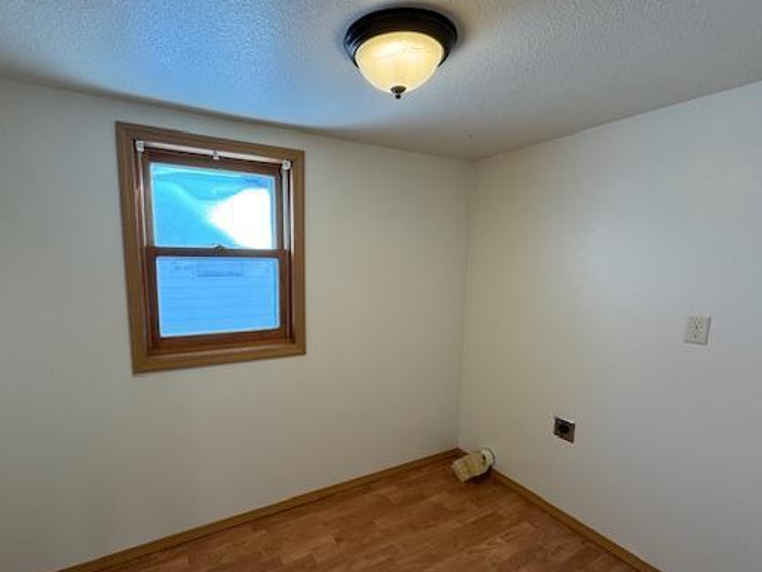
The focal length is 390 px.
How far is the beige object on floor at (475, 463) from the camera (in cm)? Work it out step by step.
Endpoints: (452, 472), (494, 457)
Actual size ≈ 30.5 cm
Size in pixels = sqrt((494 - 452)^2 + (472 - 457)^2) = 45 px
Depth = focal length * actual size / size in pixels = 390 * 30.5 / 45 = 264.3 cm
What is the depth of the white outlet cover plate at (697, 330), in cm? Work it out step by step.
Endpoints: (697, 316), (697, 345)
Actual size ≈ 12.3 cm
Size in pixels = 345 - 316 = 29 px
Depth = focal length * actual size / size in pixels = 390 * 12.3 / 29 = 165.4 cm
